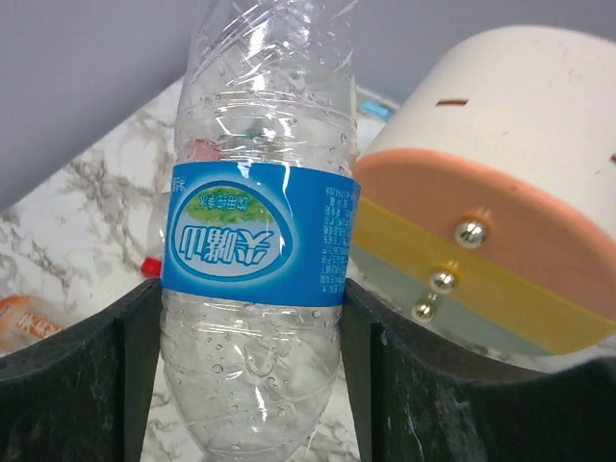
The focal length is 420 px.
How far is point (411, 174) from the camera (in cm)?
29.5
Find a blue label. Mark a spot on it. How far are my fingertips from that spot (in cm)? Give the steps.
Where the fingertips would meet: at (248, 285), depth ≈ 14.9 cm
Blue label: at (260, 216), depth ≈ 11.7 cm
Forward = object depth − fingertip depth = 11.7 − 14.9 = -3.2 cm
Right of the fingertips ≈ 0.5 cm
Down from the fingertips ≈ -2.3 cm
Total distance = √(forward² + right² + down²) = √((-3.2)² + 0.5² + (-2.3)²) = 4.0 cm
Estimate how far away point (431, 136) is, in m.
0.29
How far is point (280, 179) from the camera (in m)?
0.12
